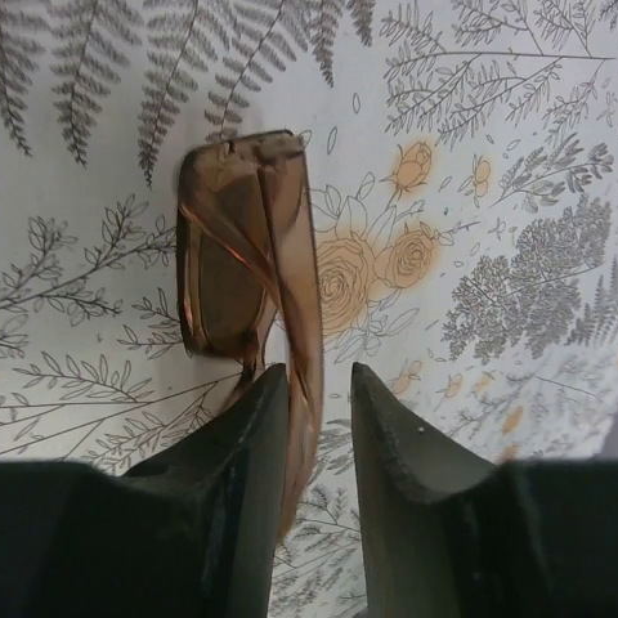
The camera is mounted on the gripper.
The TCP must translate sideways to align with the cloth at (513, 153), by 3.6 in right.
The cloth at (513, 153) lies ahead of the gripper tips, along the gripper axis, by 4.9 in.
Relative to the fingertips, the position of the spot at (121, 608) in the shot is lower.
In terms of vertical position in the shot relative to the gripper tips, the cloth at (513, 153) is further up.
